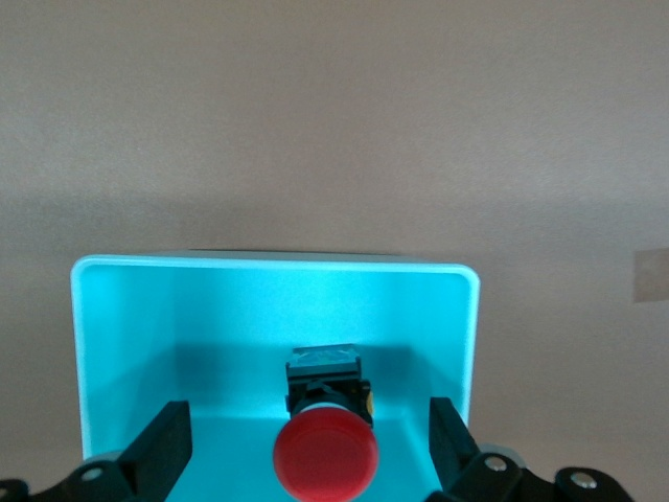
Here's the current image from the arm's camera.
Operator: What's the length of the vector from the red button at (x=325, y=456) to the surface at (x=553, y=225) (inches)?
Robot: My estimate is 6.5 inches.
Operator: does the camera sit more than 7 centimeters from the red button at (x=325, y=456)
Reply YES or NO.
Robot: YES.
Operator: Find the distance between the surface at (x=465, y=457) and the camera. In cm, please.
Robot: Around 11.3 centimeters.
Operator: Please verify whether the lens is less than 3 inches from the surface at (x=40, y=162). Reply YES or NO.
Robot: NO.
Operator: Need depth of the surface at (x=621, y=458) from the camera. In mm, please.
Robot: 234 millimeters.
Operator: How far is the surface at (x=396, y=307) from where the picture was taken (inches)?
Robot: Close to 8.5 inches.
